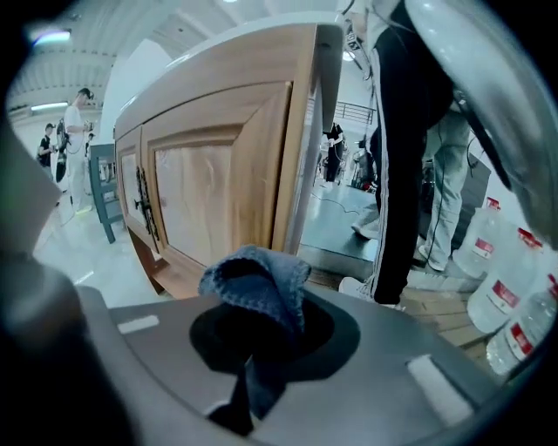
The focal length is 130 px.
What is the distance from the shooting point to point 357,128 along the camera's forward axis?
4475 millimetres

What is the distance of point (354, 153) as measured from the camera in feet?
14.593

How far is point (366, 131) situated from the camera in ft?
14.356

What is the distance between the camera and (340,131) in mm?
2254

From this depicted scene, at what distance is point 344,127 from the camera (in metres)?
4.635

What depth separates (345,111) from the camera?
4.400m

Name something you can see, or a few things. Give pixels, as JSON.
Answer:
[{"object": "cabinet", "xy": [218, 192]}, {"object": "blue cloth", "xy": [256, 292]}, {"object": "handles", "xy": [144, 209]}]
